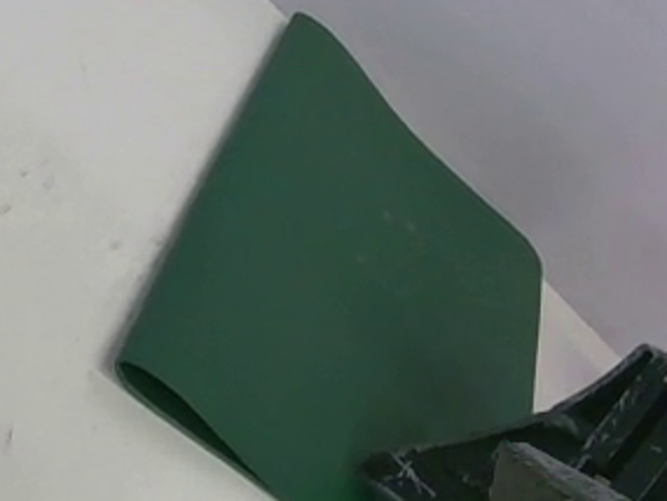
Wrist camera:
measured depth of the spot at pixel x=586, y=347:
60.3 centimetres.
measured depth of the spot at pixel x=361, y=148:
53.0 centimetres.
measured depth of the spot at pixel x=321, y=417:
38.8 centimetres.
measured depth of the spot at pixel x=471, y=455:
35.9 centimetres.
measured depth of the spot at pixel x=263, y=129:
47.2 centimetres.
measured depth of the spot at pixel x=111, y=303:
34.7 centimetres.
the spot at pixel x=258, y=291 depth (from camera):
40.2 centimetres.
